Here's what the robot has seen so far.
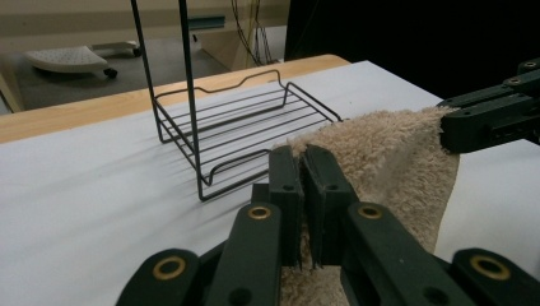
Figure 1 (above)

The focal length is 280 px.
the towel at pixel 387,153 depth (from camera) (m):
0.122
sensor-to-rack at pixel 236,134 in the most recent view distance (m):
0.374
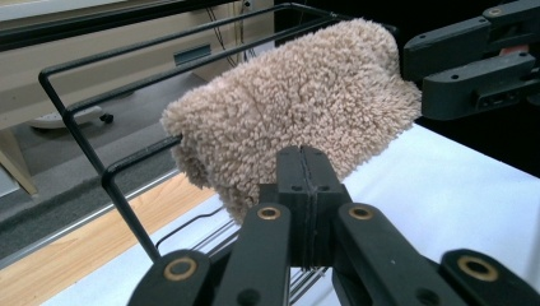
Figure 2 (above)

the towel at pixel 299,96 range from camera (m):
0.122
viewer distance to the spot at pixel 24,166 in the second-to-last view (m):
0.284
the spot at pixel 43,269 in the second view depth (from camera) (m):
0.352
